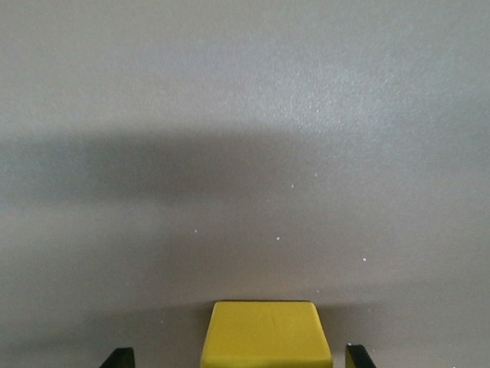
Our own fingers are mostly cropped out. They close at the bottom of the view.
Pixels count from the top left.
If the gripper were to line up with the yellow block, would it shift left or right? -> Confirmed: right.
